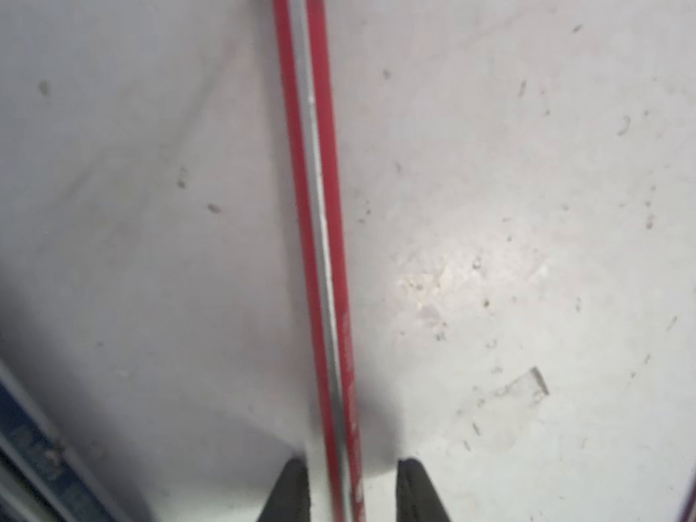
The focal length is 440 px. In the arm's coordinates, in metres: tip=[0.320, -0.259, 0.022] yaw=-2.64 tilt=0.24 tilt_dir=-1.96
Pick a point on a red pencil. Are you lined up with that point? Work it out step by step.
Red pencil: at (319, 187)
Going straight down, the gripper lands at: (357, 469)
Gap right in the image: about -0.006 m
Gap up in the image: about 0.062 m
Image right, in the arm's axes = (cos(yaw), sin(yaw)) = (cos(-2.64), sin(-2.64)) = (-0.877, -0.481)
Image up, in the arm's axes = (-sin(yaw), cos(yaw)) = (0.481, -0.877)
Move = gap right * image right + gap up * image up = -0.006 * (-0.877, -0.481) + 0.062 * (0.481, -0.877) = (0.035, -0.051) m
Target = tip + move = (0.320, -0.259) + (0.035, -0.051) = (0.355, -0.310) m
Distance to move = sqrt(0.035^2 + (-0.051)^2) = 0.062 m
Lined up (within 0.02 m)? 0.062 >= 0.02, so no
